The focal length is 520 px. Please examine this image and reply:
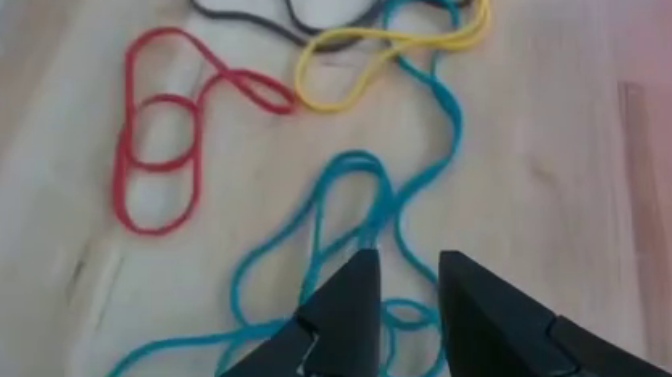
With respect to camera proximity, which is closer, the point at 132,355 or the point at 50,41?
the point at 132,355

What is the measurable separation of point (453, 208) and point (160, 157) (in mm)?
105

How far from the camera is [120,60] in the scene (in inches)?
8.21

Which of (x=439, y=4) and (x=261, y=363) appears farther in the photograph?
(x=439, y=4)

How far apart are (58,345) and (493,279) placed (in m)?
0.137

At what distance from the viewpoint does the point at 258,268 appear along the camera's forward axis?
0.173 meters

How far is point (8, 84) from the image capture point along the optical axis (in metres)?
0.203

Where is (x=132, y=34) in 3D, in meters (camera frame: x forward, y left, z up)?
(0.214, 0.080, 0.061)

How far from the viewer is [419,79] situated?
0.205 meters

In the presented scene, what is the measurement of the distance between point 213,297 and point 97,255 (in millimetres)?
41

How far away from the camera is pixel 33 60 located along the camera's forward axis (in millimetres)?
208

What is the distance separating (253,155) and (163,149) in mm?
32

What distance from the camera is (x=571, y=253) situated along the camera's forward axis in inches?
6.91

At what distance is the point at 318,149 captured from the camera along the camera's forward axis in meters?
0.192

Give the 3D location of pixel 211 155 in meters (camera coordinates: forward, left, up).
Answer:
(0.191, 0.044, 0.012)

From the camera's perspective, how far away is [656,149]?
7.60 inches

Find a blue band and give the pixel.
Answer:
(340, 231)
